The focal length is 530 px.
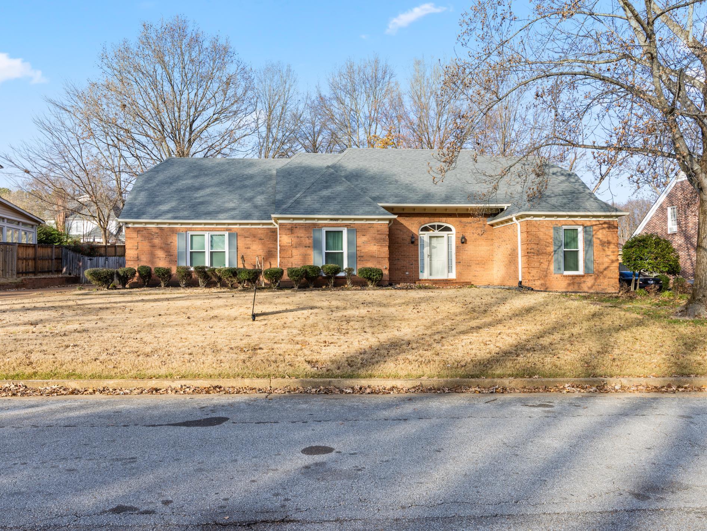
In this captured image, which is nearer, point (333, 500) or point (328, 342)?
point (333, 500)

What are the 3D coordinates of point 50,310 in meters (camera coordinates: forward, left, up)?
(13.56, 7.83, -1.15)

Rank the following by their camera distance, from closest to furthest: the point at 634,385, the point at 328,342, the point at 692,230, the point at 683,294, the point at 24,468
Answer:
the point at 24,468, the point at 634,385, the point at 328,342, the point at 683,294, the point at 692,230

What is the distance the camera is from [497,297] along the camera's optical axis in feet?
54.6

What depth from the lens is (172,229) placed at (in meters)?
21.4

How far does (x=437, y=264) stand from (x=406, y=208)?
2664 mm

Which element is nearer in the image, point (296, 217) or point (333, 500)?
point (333, 500)

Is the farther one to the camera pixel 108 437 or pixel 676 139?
pixel 676 139

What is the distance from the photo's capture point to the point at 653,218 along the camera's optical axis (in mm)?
34867

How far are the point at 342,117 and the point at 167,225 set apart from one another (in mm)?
26525

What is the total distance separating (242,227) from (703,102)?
51.8 ft

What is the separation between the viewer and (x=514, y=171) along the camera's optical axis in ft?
77.6

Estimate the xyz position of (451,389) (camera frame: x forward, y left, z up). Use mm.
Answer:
(7806, -1423, -1794)

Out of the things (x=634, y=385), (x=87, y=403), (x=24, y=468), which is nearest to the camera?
(x=24, y=468)

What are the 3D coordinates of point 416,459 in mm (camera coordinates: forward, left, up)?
(4711, -551, -1704)

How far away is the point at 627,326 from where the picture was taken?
1204cm

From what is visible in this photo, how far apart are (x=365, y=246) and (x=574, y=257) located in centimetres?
805

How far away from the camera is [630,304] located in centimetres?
1595

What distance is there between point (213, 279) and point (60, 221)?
125ft

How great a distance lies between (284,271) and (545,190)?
1100 cm

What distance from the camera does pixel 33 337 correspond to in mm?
10271

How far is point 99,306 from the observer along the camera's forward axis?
560 inches

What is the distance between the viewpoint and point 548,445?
5143 millimetres
